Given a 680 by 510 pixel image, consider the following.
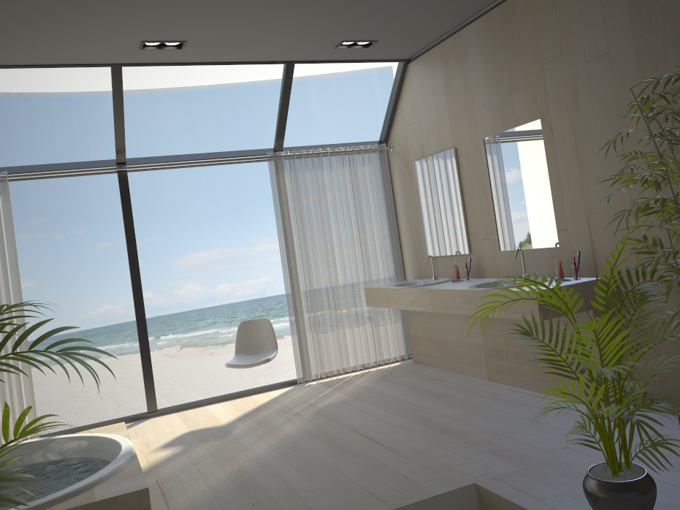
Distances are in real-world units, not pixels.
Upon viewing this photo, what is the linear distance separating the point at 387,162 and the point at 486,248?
158 cm

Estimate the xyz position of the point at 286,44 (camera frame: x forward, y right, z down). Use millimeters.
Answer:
(4832, -404, -1596)

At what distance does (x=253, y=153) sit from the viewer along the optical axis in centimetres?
582

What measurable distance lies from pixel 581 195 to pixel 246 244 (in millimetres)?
12496

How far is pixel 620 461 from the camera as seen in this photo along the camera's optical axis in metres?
2.46

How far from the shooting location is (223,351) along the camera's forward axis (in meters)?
15.8

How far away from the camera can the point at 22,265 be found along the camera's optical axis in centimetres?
1420

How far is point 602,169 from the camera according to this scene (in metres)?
3.84

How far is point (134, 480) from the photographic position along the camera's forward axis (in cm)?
344

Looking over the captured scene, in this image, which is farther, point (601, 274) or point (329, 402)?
point (329, 402)

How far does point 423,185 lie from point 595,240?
79.6 inches

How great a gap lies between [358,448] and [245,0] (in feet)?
9.10

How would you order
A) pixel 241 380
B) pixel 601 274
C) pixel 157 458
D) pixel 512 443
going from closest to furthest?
pixel 601 274, pixel 512 443, pixel 157 458, pixel 241 380

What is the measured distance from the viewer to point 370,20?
4559 millimetres

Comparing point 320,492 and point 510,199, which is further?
point 510,199

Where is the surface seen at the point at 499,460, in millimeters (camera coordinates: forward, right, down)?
(3328, 812, 1041)

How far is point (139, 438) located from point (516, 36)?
391 centimetres

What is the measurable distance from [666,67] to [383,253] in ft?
10.7

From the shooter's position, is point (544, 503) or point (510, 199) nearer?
point (544, 503)

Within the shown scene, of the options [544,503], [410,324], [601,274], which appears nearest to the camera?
[601,274]

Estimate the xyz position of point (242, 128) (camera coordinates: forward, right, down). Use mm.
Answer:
(15922, -2426, -3125)

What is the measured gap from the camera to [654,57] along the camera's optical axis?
3.39m

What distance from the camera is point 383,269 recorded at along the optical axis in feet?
20.1
